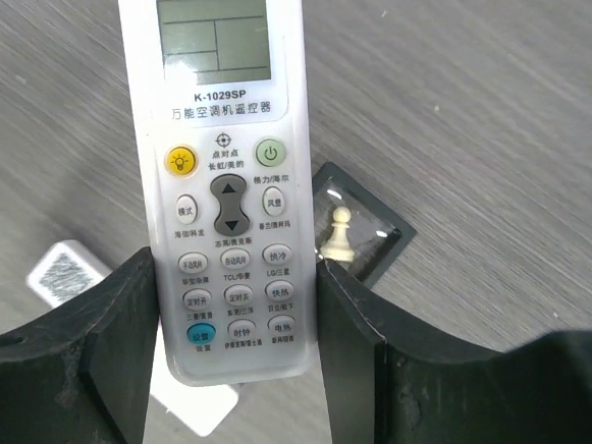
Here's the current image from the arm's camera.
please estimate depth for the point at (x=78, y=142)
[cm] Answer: It's roughly 27.5 cm from the lens.
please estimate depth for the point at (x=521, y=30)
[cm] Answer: It's roughly 29.4 cm from the lens.
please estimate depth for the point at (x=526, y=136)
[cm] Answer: It's roughly 29.6 cm from the lens.
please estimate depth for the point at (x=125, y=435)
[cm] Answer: It's roughly 9.9 cm from the lens.
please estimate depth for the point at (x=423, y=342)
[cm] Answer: It's roughly 8.0 cm from the lens.
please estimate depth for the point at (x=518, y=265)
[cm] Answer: It's roughly 29.9 cm from the lens.
